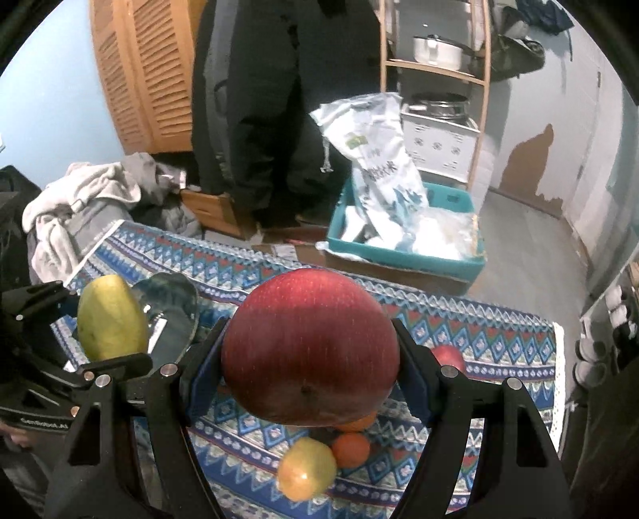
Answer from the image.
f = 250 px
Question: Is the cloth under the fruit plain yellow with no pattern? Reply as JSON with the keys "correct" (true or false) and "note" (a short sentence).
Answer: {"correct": false, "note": "The cloth is mostly blue and white with a geometric pattern."}

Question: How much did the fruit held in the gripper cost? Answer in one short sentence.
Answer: The photo doesn't show what it cost, so I can't tell.

Question: What's the depth of the spot at pixel (154, 338) in this frame (cm)? Roughly is fine. Tell me briefly.
Answer: 37 cm or so.

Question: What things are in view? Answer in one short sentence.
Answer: There is a black gripper, several fruits, a patterned cloth, a plastic bin with bags in it, hanging dark clothes, a shelf with pots and some shoes.

Question: If you measured straight from the big red apple located at (309, 347) to the spot at pixel (354, 214) with a ruler, what would you get (cm)? Roughly is fine. Tell me briefly.
Answer: Best guess: 56 cm.

Question: What's the camera's distance to the big red apple located at (309, 347) (cm)? Roughly is fine. Tell me briefly.
Answer: 7 cm from the camera.

